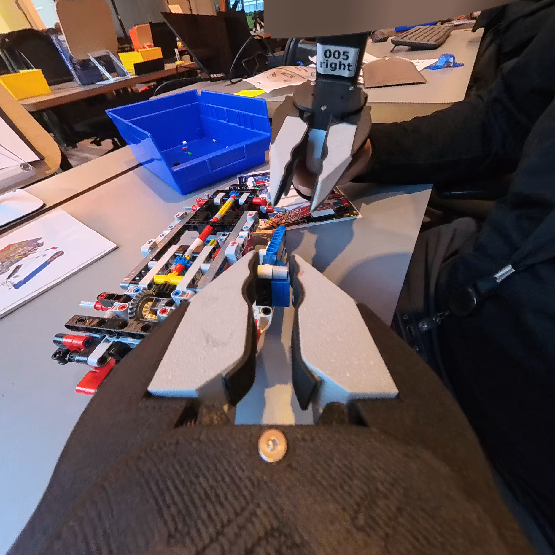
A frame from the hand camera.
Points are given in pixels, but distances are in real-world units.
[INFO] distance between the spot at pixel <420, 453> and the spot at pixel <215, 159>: 448 mm.
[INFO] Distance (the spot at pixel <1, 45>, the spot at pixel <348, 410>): 2962 mm.
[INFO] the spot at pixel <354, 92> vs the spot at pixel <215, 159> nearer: The spot at pixel <354, 92>.
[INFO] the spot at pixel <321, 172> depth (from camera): 209 mm.
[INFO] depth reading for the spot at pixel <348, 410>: 64 mm.
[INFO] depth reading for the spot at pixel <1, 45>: 1633 mm.
